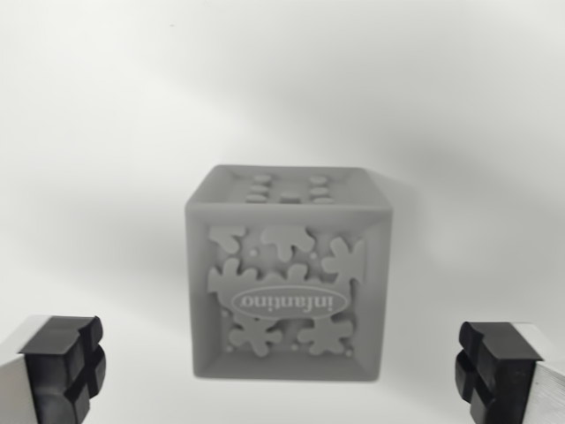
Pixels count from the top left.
Q: 100 millimetres of clearance, enough for the cube at pixel (289, 242)? Write 1 for yes and 0 for no.
A: 1
